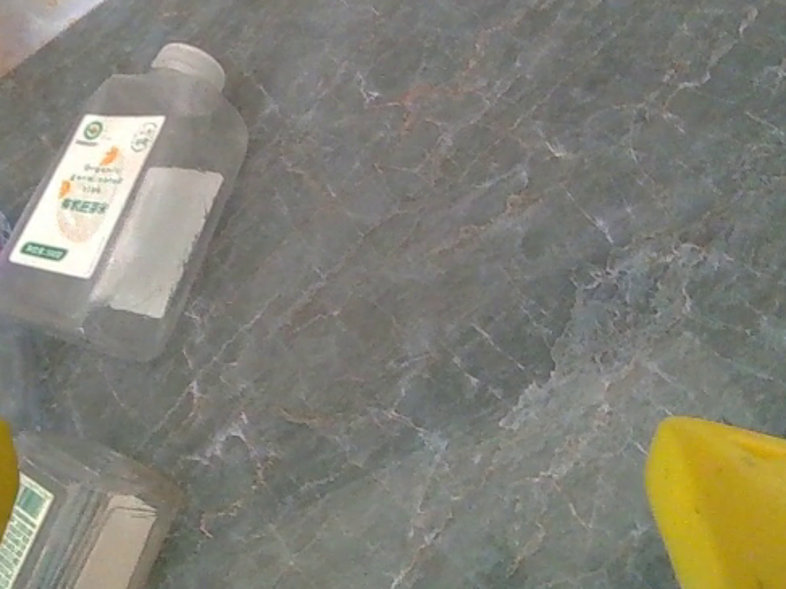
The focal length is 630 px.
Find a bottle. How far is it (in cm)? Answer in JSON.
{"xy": [108, 242], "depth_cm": 28.2}
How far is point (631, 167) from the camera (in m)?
0.254
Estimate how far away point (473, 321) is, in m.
0.251
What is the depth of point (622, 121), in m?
0.264
